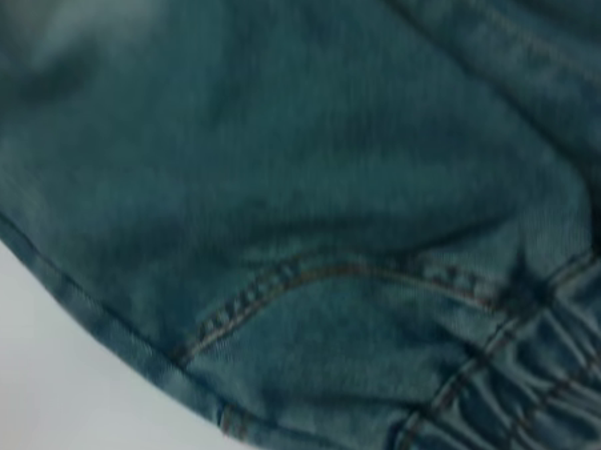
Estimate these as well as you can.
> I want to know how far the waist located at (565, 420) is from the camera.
24.4 cm
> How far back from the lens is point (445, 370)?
25.9 cm
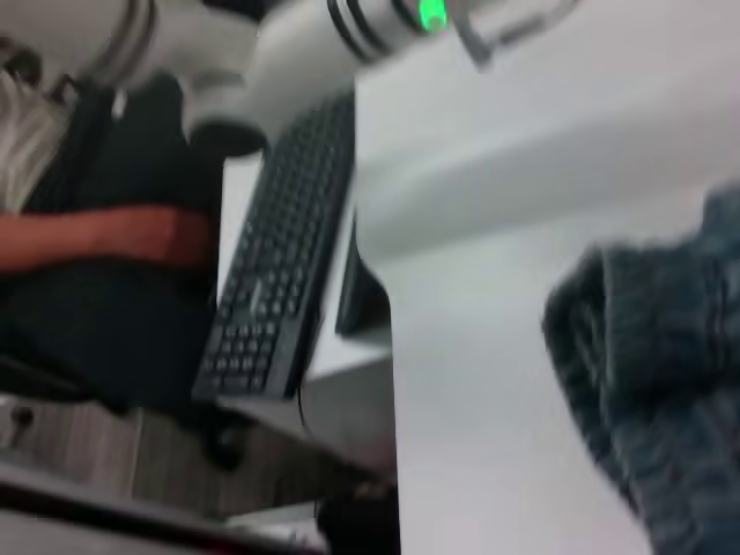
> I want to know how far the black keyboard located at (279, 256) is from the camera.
78.9 cm
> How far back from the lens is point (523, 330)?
38.0 cm
